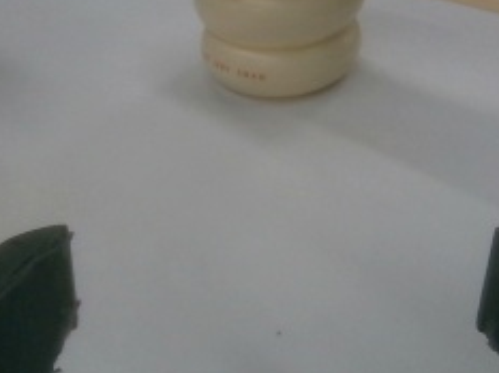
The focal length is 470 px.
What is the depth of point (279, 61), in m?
0.270
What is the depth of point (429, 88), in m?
0.289
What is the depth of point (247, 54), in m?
0.273
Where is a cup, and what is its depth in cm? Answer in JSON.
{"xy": [279, 24], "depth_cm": 25.3}
